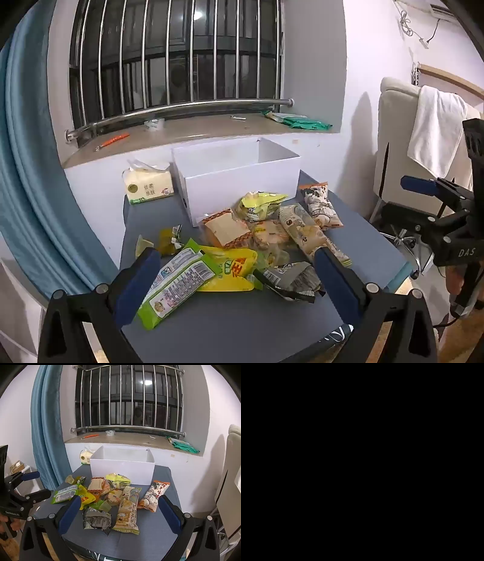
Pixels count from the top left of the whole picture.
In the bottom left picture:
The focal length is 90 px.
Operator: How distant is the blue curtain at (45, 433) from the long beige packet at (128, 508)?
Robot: 29 inches
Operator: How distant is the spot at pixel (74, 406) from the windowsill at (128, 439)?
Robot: 29 inches
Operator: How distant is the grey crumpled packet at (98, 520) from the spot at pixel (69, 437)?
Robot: 36 inches
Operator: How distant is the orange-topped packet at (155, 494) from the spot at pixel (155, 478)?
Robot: 7 inches
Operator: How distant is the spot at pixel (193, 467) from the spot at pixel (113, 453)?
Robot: 24 inches
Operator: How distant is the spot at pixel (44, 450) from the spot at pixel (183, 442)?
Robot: 49 inches
